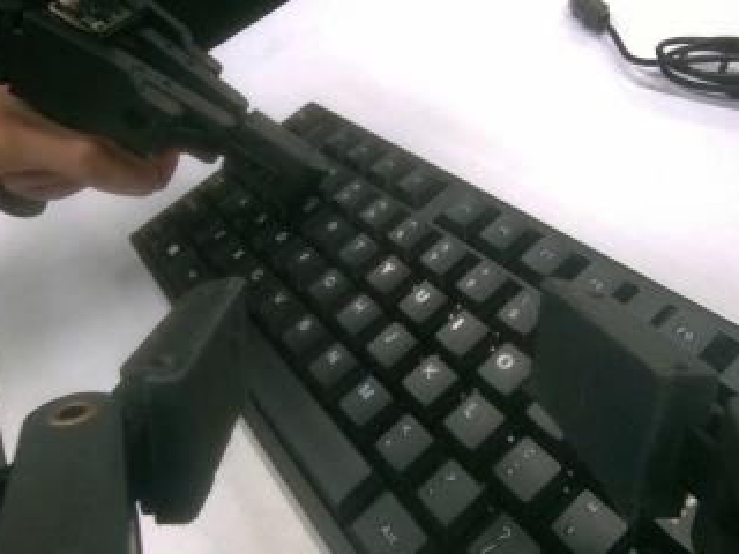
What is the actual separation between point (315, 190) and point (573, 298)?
162mm

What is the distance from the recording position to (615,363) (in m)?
0.08

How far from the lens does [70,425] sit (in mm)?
61

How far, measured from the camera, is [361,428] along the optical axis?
6.12 inches

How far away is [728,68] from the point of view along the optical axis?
0.24 metres

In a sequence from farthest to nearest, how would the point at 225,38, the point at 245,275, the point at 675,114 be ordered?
the point at 225,38 → the point at 675,114 → the point at 245,275

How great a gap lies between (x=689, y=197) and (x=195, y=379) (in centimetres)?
20.8

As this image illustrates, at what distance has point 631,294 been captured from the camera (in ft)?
0.53

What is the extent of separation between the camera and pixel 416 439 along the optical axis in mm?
149

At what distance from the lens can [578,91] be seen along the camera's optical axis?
0.861ft

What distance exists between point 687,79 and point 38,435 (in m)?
0.28

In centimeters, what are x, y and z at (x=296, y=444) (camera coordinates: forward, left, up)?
(16.0, 2.4, -5.4)

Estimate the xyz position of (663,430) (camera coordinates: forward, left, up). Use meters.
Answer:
(0.070, -0.040, -0.021)

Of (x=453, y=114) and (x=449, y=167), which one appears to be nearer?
(x=449, y=167)

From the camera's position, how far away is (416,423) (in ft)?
0.50

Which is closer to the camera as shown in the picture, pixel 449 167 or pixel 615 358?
pixel 615 358

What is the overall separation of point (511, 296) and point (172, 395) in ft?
0.43

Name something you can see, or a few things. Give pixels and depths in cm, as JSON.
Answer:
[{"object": "letter keys", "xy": [400, 335], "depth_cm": 17.2}]
